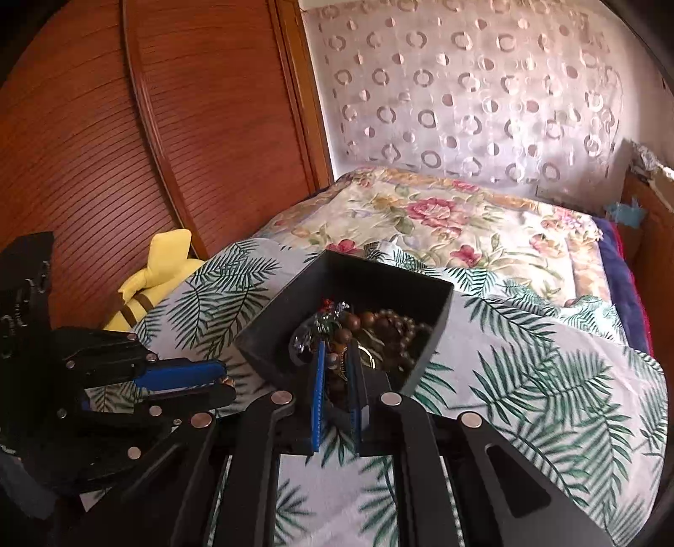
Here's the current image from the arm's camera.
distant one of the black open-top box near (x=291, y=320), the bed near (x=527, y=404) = The black open-top box.
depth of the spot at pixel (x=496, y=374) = 17.7 cm.
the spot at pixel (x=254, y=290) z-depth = 32.0 cm.
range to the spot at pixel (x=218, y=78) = 67.1 cm.
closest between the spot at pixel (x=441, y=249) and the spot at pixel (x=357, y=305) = The spot at pixel (x=357, y=305).
